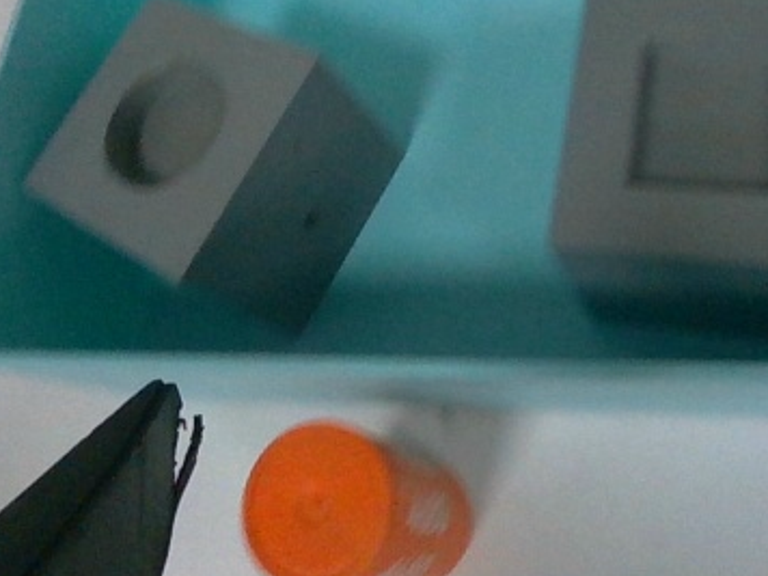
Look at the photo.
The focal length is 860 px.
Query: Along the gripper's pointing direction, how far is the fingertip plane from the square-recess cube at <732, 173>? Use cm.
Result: About 13.9 centimeters.
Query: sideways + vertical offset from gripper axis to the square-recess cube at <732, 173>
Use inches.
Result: Right: 3.1 inches and down: 1.9 inches.
